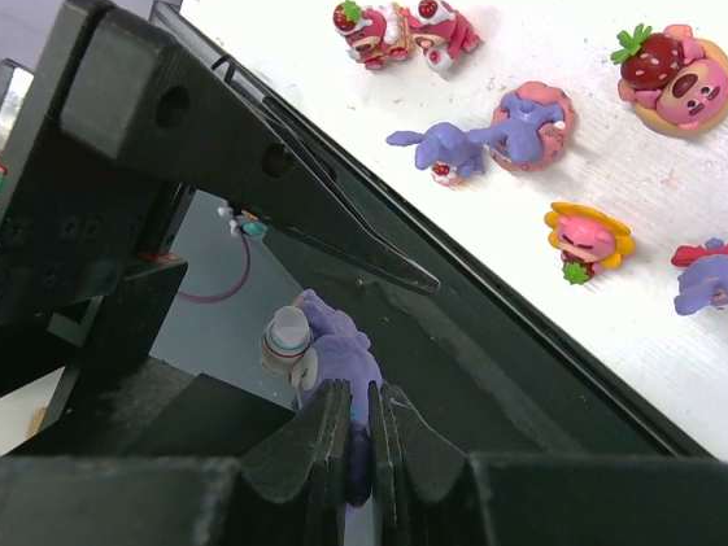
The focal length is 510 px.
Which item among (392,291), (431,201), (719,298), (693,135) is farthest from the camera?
(392,291)

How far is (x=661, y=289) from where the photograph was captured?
13.25 inches

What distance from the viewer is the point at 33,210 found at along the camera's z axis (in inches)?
3.53

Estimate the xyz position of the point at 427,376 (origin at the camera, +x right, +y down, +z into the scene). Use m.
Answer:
(0.057, 0.093, 0.459)

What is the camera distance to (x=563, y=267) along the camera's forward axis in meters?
0.351

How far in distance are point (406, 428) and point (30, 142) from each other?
0.254 feet

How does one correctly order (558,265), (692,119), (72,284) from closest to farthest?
(72,284)
(692,119)
(558,265)

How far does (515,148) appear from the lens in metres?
0.340

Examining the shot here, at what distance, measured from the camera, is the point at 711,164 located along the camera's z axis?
311 mm

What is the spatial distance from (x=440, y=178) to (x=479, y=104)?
2.57 inches

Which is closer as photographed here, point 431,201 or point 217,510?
point 217,510

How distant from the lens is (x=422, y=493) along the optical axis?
0.142ft

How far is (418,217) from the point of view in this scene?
0.453 m

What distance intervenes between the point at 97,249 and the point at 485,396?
36.6 cm

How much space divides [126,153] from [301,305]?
0.358 feet

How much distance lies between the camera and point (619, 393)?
362 mm

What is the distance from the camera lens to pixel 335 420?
0.089 metres

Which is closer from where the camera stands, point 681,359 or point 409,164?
point 681,359

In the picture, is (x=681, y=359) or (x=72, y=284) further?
(x=681, y=359)

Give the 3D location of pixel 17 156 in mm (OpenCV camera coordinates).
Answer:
(-57, -19, 83)

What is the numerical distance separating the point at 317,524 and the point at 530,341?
1.213 feet

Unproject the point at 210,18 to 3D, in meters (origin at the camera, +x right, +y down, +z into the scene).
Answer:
(-0.180, -0.299, 0.595)

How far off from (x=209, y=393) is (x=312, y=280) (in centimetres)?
37.4
